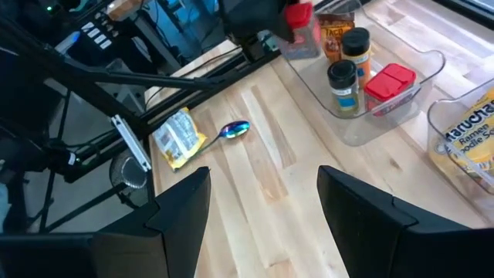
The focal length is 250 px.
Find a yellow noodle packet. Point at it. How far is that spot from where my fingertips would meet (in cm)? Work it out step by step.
Where the fingertips would meet: pixel (270, 180), depth: about 10.9 cm
Yellow noodle packet: pixel (179, 139), depth: about 57.1 cm
Ahead = object depth - fingertip depth = 57.1 - 10.9 = 46.2 cm
Right of the fingertips: about -16.1 cm
Down from the fingertips: about -1.4 cm
Total distance = sqrt(ahead^2 + right^2 + down^2) = sqrt(46.2^2 + (-16.1)^2 + (-1.4)^2) = 48.9 cm
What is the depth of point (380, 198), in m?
0.078
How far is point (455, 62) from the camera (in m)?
0.435
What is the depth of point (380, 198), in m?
0.078
